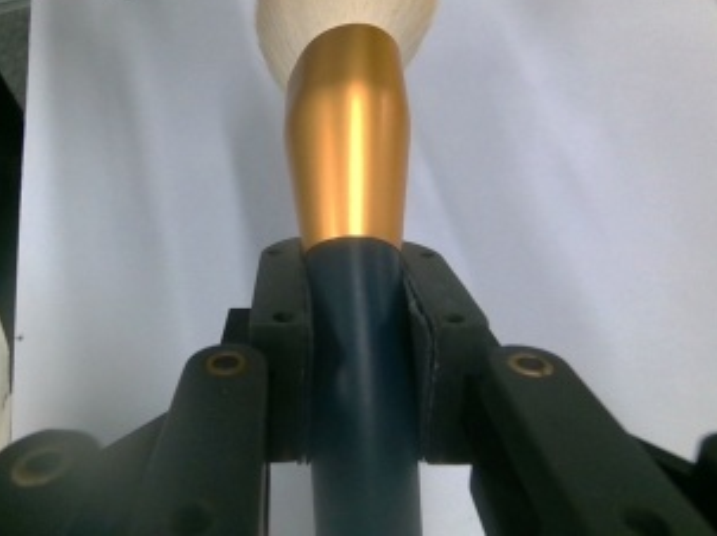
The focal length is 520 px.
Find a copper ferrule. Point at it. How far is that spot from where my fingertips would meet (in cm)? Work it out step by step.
Where the fingertips would meet: pixel (340, 280), depth: about 11.2 cm
Copper ferrule: pixel (347, 115), depth: about 8.7 cm
Forward = object depth - fingertip depth = 8.7 - 11.2 = -2.5 cm
Right of the fingertips: about -0.1 cm
Down from the fingertips: about -2.9 cm
Straight-line distance = sqrt(forward^2 + right^2 + down^2) = sqrt((-2.5)^2 + (-0.1)^2 + (-2.9)^2) = 3.8 cm
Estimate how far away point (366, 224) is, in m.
0.086
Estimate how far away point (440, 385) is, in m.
0.073
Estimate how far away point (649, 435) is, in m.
0.159
